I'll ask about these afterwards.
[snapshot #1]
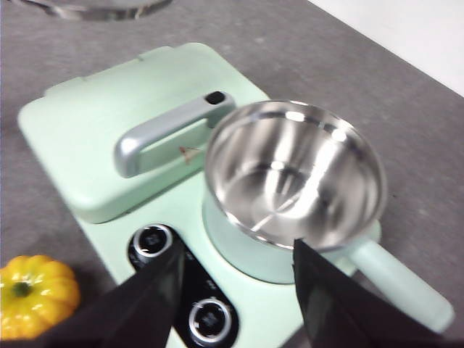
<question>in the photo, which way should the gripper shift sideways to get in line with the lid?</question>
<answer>Left</answer>
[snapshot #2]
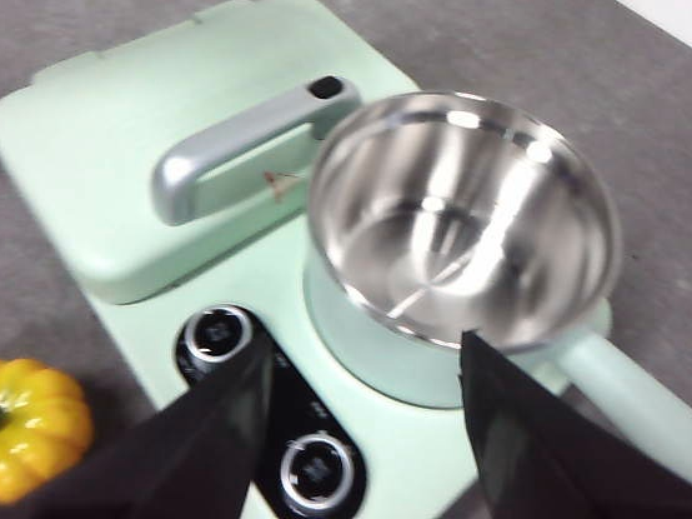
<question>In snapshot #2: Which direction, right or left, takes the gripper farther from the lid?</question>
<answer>Right</answer>
